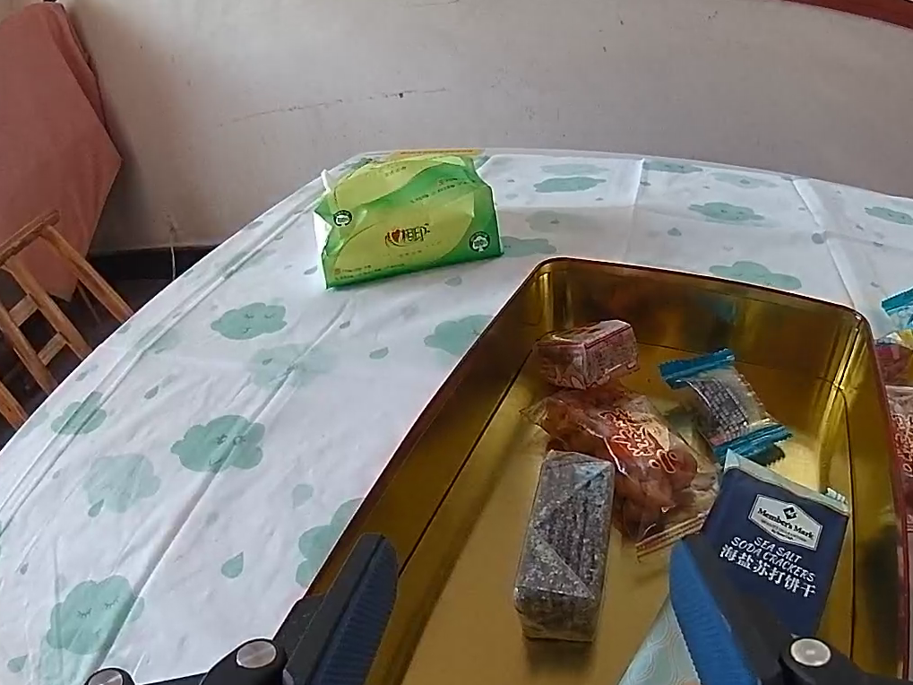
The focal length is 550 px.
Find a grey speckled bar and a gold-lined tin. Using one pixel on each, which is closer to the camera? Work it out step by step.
Grey speckled bar: at (566, 548), depth ≈ 17.2 cm
Gold-lined tin: at (450, 386), depth ≈ 22.0 cm
Comparison: 17.2 < 22.0
Closer to the camera: grey speckled bar
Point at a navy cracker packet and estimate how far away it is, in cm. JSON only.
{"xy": [777, 539], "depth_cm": 18.6}
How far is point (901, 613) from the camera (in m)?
0.129
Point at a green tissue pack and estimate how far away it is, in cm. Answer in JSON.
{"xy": [409, 225], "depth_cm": 36.9}
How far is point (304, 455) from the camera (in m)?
0.262
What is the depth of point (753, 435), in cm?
23.7
